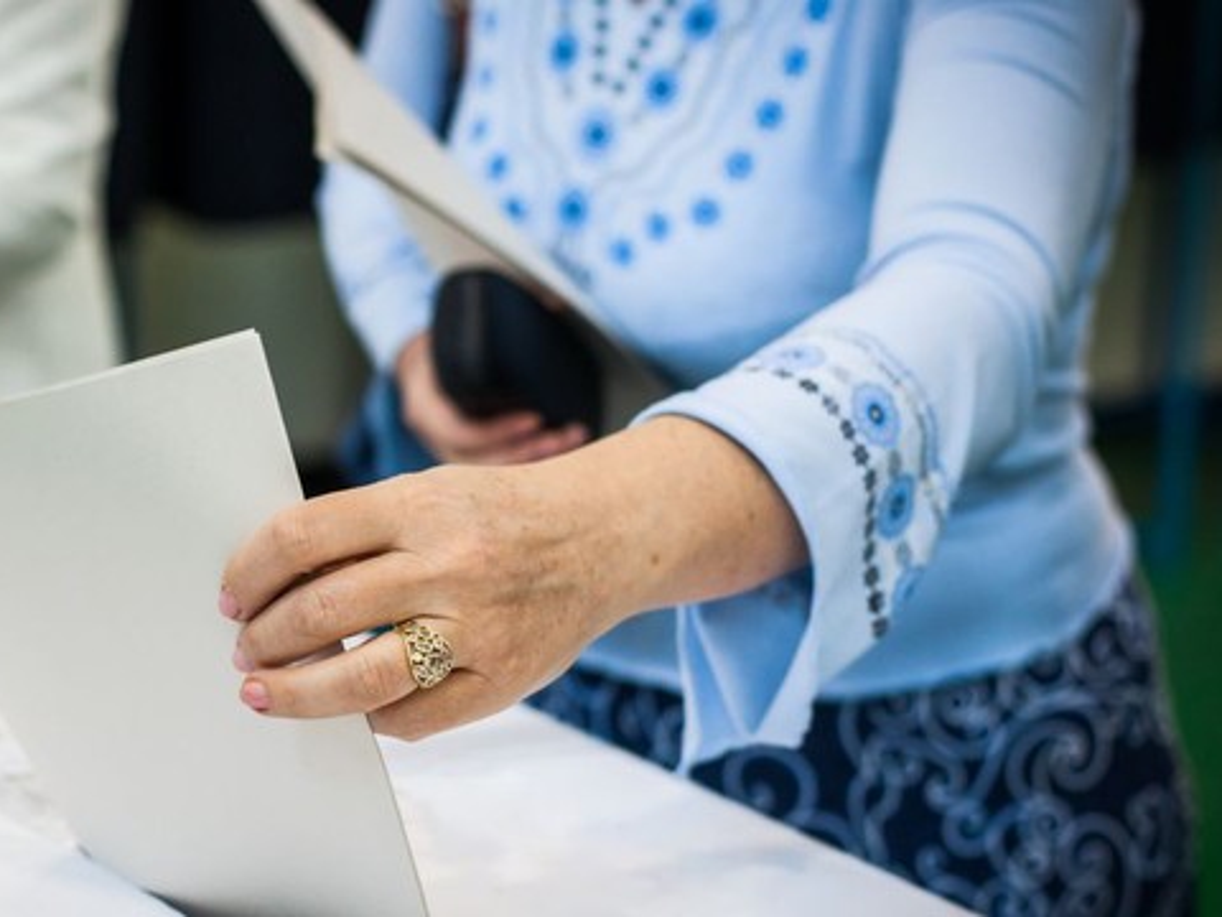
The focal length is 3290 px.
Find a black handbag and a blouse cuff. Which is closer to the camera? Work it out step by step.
Black handbag: at (512, 352), depth ≈ 142.4 cm
Blouse cuff: at (841, 515), depth ≈ 117.5 cm
Compare the depths: 117.5 < 142.4
Closer: blouse cuff
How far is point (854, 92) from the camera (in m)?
1.350
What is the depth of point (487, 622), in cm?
106.4
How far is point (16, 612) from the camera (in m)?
1.106
